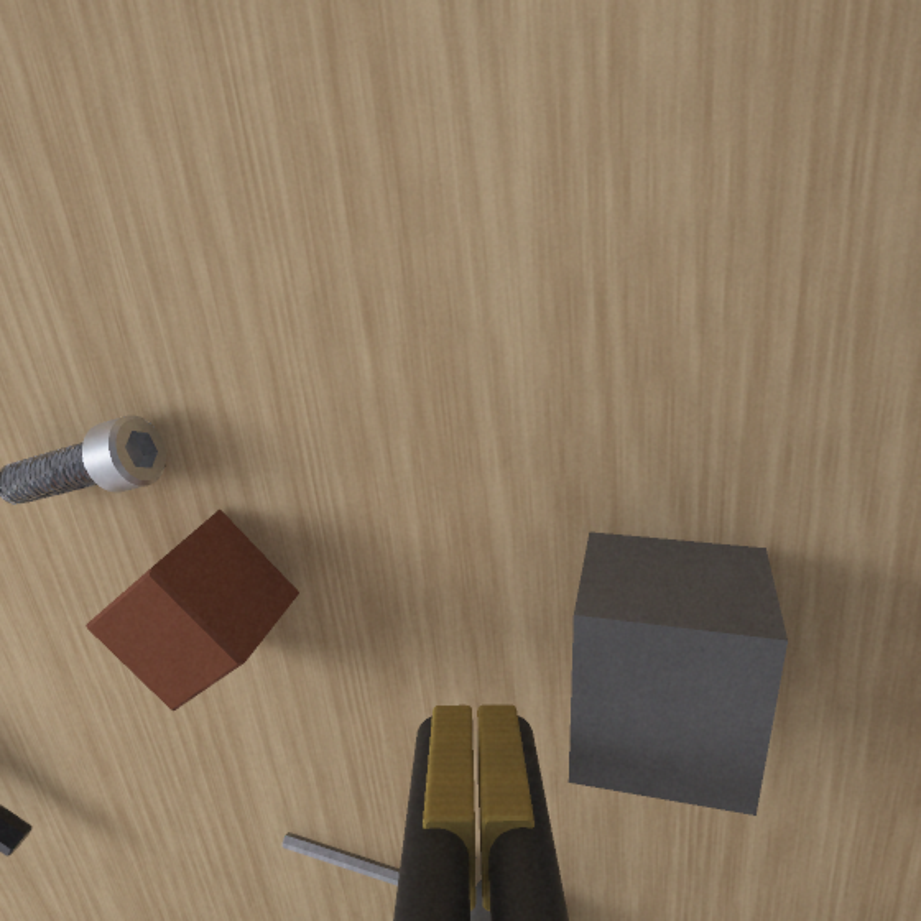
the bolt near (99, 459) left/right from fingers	left: 7.7 centimetres
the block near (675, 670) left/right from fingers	right: 3.2 centimetres
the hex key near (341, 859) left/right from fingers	left: 3.7 centimetres
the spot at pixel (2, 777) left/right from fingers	left: 15.2 centimetres
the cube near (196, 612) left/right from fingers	left: 5.6 centimetres
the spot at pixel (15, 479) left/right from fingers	left: 10.2 centimetres
